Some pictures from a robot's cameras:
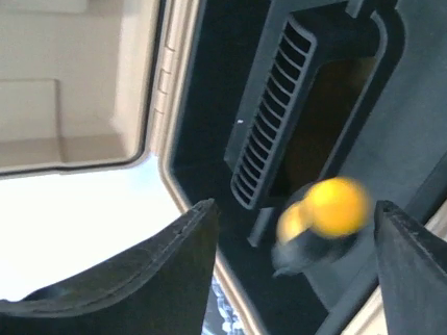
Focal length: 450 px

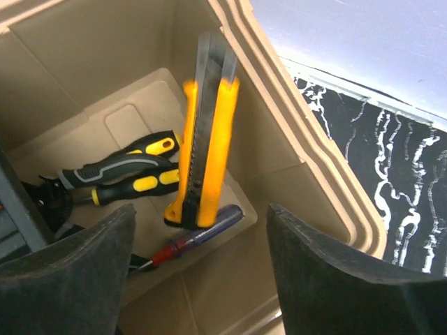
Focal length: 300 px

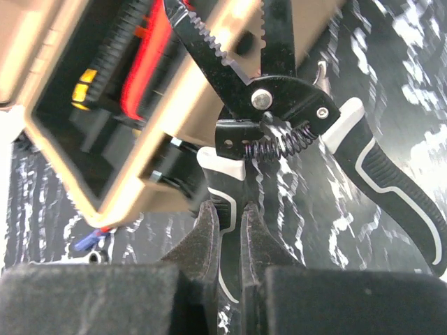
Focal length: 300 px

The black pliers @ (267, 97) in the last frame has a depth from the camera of 116 mm.
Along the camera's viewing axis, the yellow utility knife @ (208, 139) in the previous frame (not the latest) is 202 mm out.
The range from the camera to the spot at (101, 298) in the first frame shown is 74 mm.
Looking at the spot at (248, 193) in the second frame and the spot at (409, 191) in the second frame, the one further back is the spot at (409, 191) in the second frame.
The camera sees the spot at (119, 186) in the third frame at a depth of 282 mm.
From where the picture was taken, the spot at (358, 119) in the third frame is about 116 mm away.
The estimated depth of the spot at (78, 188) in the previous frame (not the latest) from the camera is 290 mm.
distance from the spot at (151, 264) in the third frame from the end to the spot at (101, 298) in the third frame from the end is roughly 19 mm
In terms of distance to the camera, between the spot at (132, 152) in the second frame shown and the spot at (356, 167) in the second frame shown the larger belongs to the spot at (356, 167) in the second frame shown.
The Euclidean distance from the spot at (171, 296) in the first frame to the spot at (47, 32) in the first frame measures 288 mm.
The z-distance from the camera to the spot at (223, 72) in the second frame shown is 181 mm.
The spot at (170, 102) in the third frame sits 264 mm from the camera.
